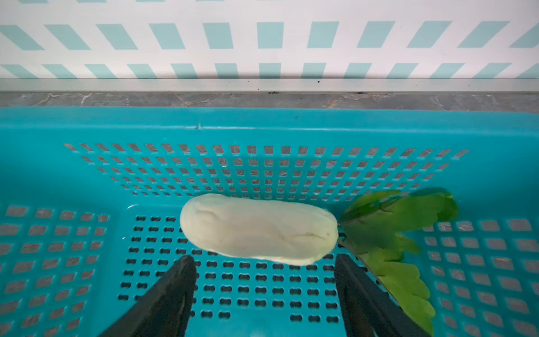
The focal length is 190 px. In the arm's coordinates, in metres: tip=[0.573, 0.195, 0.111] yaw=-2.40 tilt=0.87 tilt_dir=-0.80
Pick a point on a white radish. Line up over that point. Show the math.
White radish: at (257, 230)
Spot straight below the gripper: (265, 261)
Gap right in the image ≈ -0.005 m
Gap up in the image ≈ 0.020 m
Image right, in the arm's axes = (cos(yaw), sin(yaw)) = (cos(-2.40), sin(-2.40)) = (-0.737, -0.675)
Image up, in the arm's axes = (-sin(yaw), cos(yaw)) = (0.675, -0.737)
Move = gap right * image right + gap up * image up = -0.005 * (-0.737, -0.675) + 0.020 * (0.675, -0.737) = (0.017, -0.011) m
Target = tip + move = (0.573, 0.195) + (0.017, -0.011) = (0.590, 0.184) m
Length of the move = sqrt(0.017^2 + (-0.011)^2) = 0.02025 m
Lined up to begin with (within 0.02 m)? 0.02025 >= 0.02, so no
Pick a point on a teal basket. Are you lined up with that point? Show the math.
Teal basket: at (262, 128)
Spot straight below the gripper: (265, 261)
Gap right in the image ≈ 0.000 m
Gap up in the image ≈ 0.065 m
Image right, in the arm's axes = (cos(yaw), sin(yaw)) = (cos(-2.40), sin(-2.40)) = (-0.737, -0.675)
Image up, in the arm's axes = (-sin(yaw), cos(yaw)) = (0.675, -0.737)
Move = gap right * image right + gap up * image up = 0.000 * (-0.737, -0.675) + 0.065 * (0.675, -0.737) = (0.044, -0.048) m
Target = tip + move = (0.573, 0.195) + (0.044, -0.048) = (0.617, 0.147) m
Length of the move = sqrt(0.044^2 + (-0.048)^2) = 0.065 m
Lined up (within 0.02 m)? 0.065 >= 0.02, so no
